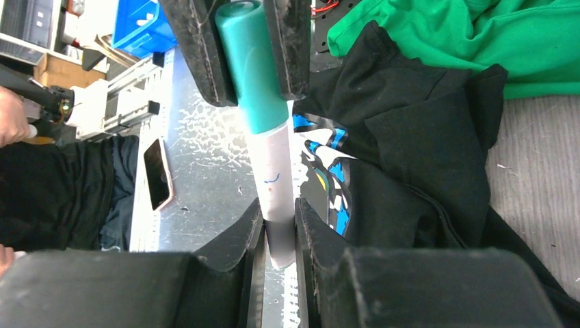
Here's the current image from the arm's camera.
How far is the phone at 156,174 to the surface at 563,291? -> My estimate is 0.641 m.
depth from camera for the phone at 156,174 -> About 0.630 m from the camera.
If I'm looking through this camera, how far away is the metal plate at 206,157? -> It's roughly 0.539 m from the lens.
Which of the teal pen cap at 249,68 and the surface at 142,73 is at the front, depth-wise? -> The teal pen cap at 249,68 is closest.
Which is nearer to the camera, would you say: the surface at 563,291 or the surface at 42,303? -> The nearer one is the surface at 42,303.
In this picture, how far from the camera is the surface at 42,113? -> It's 0.778 m away.
